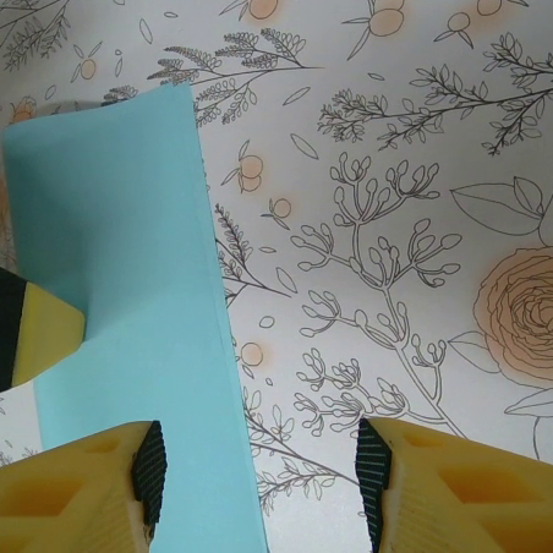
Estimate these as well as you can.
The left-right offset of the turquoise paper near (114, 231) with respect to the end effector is 6 cm to the left.
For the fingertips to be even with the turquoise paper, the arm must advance 13 cm.
